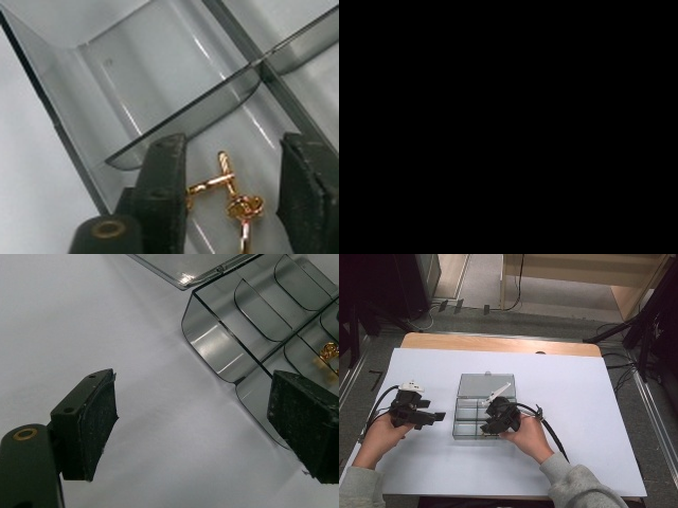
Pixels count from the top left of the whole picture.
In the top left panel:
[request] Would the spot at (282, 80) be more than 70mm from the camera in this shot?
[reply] Yep.
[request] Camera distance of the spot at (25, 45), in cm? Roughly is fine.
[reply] 13cm.
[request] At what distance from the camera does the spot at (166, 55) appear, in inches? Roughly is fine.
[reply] I'd say 6in.
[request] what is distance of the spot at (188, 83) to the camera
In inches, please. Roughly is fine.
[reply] It's about 6in away.
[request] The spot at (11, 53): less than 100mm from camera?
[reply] Nope.
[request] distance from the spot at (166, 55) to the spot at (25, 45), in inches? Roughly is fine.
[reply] Somewhere around 2in.
